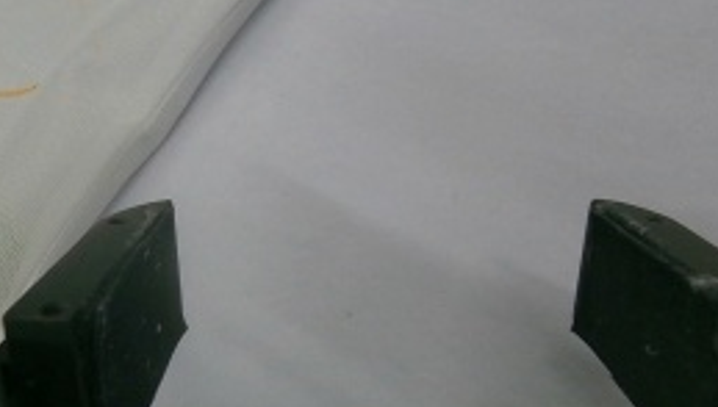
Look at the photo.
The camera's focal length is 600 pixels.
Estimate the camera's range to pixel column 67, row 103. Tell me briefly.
The distance from the camera to pixel column 67, row 103 is 15.7 cm.
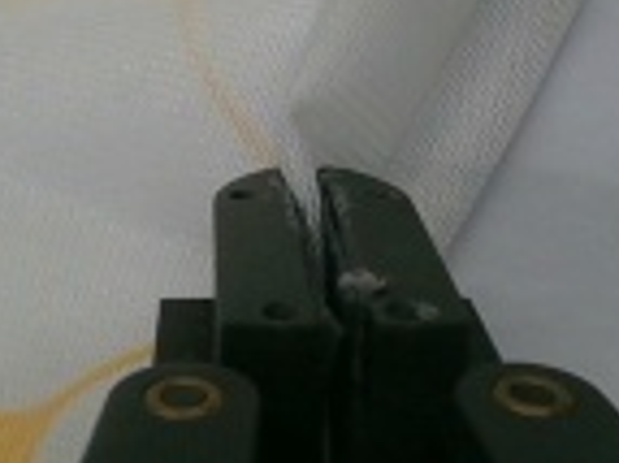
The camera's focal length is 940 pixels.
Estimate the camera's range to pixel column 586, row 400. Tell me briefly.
The distance from the camera to pixel column 586, row 400 is 7.2 cm.
